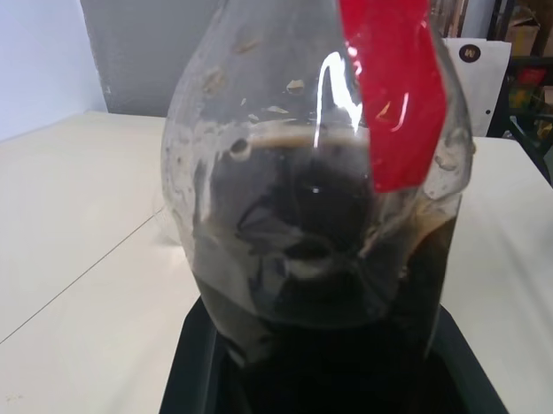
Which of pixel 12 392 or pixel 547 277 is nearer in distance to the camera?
pixel 12 392

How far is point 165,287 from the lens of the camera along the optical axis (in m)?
0.264

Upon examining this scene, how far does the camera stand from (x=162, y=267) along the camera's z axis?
285mm

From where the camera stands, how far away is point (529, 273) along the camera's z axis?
10.50 inches

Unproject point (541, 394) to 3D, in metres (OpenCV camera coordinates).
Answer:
(0.142, 0.102, 0.186)

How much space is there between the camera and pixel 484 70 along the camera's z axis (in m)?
0.970

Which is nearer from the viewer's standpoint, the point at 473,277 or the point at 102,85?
the point at 473,277

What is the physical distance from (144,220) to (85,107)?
536 mm

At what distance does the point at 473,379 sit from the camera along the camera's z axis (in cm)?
6.3

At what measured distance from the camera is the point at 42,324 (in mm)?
233

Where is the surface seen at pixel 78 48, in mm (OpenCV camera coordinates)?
(-407, -327, 707)

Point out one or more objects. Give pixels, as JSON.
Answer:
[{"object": "bottle", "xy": [319, 171]}]

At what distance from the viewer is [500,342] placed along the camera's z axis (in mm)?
214

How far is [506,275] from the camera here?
0.871 ft

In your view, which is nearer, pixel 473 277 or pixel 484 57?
pixel 473 277

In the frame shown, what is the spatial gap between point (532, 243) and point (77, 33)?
0.837 metres

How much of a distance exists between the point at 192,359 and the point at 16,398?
0.192 m

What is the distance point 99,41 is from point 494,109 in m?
1.063
